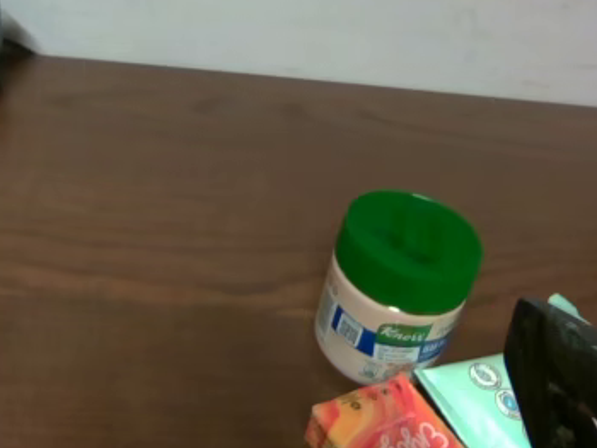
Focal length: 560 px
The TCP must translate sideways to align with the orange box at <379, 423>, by 0.069 m right.
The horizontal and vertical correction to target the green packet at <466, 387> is 0.118 m right and 0.140 m down.
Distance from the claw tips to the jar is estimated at 0.184 m.
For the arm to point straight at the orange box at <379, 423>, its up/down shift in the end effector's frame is 0.133 m down.
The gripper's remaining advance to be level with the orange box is 0.094 m.
